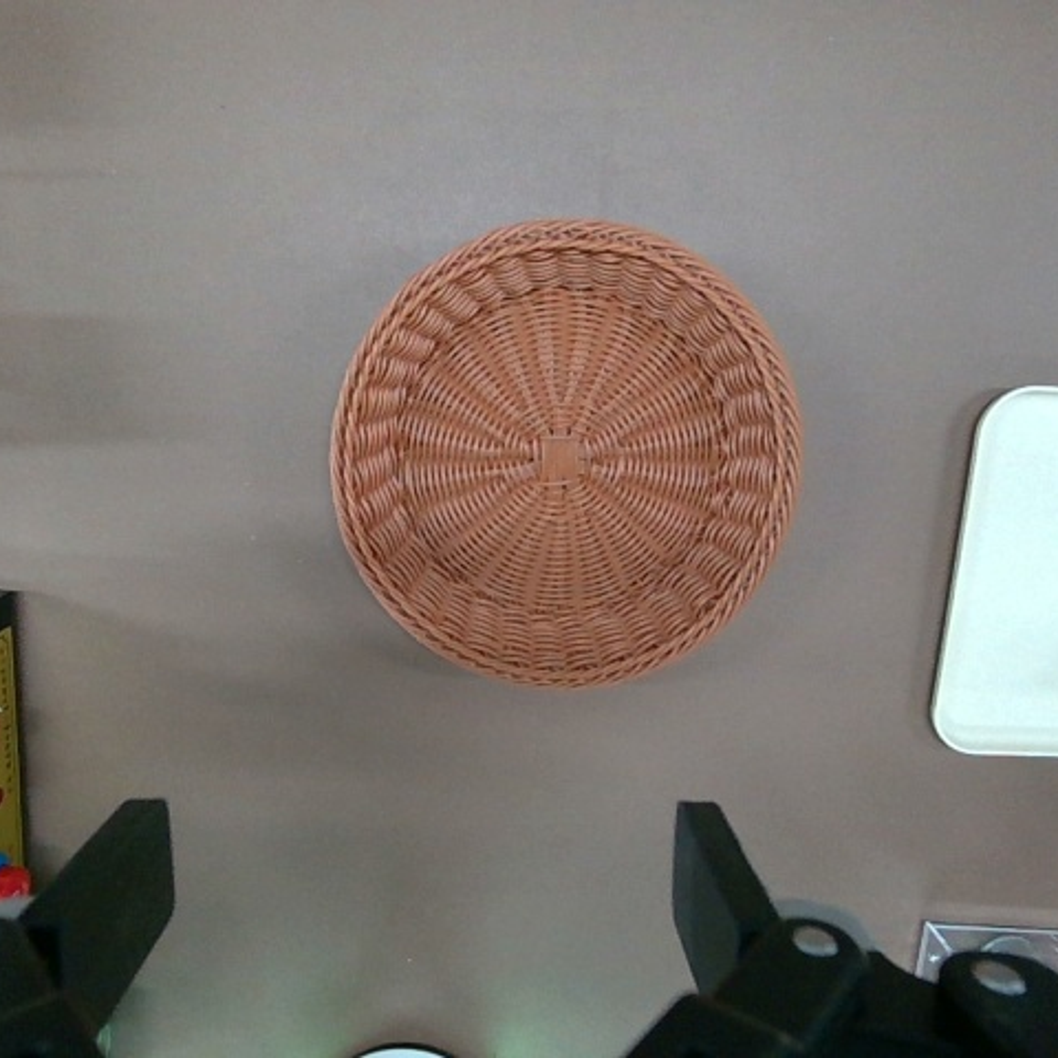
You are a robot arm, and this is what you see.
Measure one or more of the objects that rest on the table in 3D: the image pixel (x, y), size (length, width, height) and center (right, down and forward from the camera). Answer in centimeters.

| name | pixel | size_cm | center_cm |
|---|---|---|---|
| round brown wicker basket | [567, 452] | [28.5, 28.3, 6.0] | [2.2, -4.4, 56.2] |

